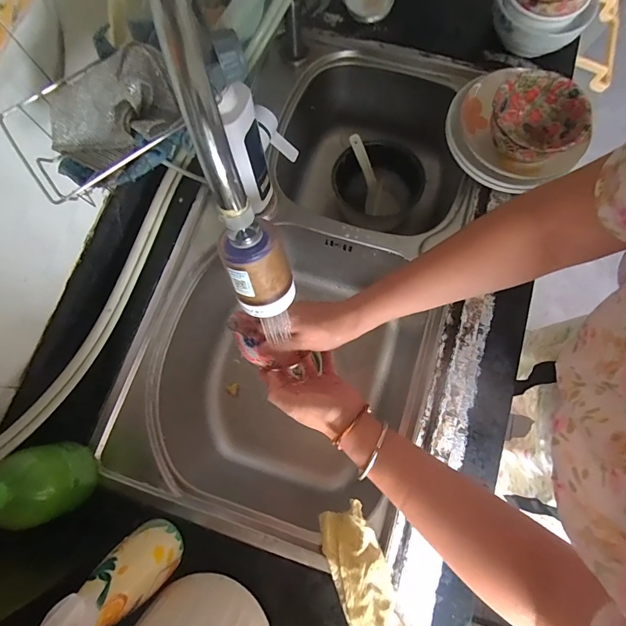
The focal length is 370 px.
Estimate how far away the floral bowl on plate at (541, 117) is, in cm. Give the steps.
Edge pixels: (490, 119), (592, 120)
Real size ≈ 13.6 cm
Size in the image = √((592 - 490)² + (120 - 119)²) = 102 px
Depth = focal length · real size / size in the image = 370 · 13.6 / 102 = 49.3 cm
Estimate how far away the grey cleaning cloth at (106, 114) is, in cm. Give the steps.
Edge pixels: (52, 147), (167, 72)
Real size ≈ 12.1 cm
Size in the image = √((167 - 52)² + (147 - 72)²) = 137 px
Depth = focal length · real size / size in the image = 370 · 12.1 / 137 = 32.7 cm
